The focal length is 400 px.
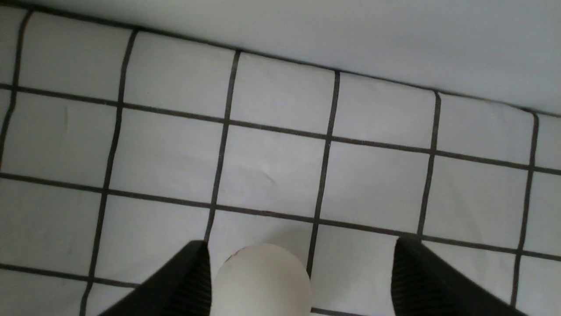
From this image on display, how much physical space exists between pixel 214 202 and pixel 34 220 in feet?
0.250

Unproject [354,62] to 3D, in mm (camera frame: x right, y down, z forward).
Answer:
(29, -45, 176)

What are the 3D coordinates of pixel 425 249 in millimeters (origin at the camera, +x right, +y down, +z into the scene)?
(36, 22, 104)

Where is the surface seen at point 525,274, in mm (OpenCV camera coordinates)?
(106, 49, 180)

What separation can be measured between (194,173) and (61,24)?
0.087 metres

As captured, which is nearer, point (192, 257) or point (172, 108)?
point (192, 257)

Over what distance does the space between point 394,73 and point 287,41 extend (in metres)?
0.051

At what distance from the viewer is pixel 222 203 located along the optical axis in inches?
6.88

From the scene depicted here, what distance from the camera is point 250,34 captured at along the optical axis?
0.167m

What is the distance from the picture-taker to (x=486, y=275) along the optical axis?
17.9cm

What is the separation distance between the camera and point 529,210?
0.181 metres

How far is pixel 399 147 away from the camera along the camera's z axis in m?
0.179

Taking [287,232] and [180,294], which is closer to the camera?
[180,294]

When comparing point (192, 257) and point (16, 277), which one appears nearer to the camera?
point (192, 257)

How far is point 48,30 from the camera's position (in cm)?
17.4

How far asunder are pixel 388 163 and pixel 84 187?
13.3cm

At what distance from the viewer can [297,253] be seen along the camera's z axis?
17.6cm

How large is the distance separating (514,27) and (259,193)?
0.112 meters

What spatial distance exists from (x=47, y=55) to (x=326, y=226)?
14.3cm

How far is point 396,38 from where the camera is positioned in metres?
0.148

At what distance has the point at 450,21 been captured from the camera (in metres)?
0.126
